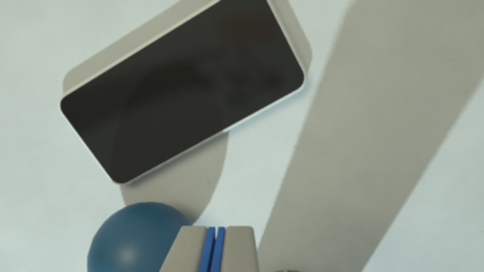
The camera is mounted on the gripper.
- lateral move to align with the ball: Left by 2.0 in.
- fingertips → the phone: 4.8 in.
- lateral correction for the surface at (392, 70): Right.
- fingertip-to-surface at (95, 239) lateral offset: Left by 3.0 in.
